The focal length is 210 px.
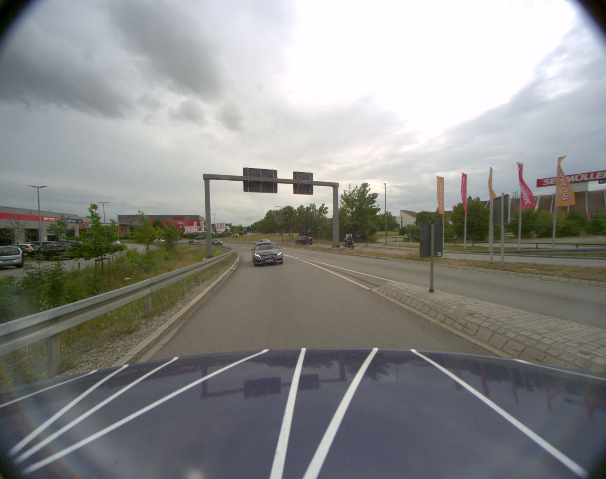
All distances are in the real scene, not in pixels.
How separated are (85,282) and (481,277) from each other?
21129 mm

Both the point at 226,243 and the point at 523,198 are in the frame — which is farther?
the point at 226,243

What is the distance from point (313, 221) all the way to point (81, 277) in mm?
41712

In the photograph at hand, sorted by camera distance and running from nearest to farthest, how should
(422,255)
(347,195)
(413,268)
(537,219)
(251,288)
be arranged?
(422,255) < (251,288) < (413,268) < (347,195) < (537,219)

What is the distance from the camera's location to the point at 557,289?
5798 millimetres

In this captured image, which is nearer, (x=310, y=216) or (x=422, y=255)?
(x=422, y=255)

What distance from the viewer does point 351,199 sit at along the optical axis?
36172mm

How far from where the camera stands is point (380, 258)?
44.1 ft

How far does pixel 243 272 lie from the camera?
11.4 meters

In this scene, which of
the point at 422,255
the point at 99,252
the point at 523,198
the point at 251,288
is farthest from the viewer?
the point at 523,198

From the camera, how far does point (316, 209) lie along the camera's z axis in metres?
52.4

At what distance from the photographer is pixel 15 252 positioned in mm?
17011

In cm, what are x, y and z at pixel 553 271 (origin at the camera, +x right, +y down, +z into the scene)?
(911, 108, 778)

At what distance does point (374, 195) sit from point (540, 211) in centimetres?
4589

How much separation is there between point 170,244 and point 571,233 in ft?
302

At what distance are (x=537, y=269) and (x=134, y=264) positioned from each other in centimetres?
2605

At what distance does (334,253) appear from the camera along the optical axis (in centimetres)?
1874

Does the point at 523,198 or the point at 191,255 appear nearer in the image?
the point at 523,198

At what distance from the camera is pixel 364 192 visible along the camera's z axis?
36347mm

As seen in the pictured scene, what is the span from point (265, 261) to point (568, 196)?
2402 centimetres

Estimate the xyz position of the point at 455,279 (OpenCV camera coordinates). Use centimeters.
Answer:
(527, 131, 743)

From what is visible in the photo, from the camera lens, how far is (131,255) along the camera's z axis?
842 inches

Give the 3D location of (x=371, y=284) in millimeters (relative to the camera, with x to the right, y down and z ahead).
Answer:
(2295, 1460, 7307)
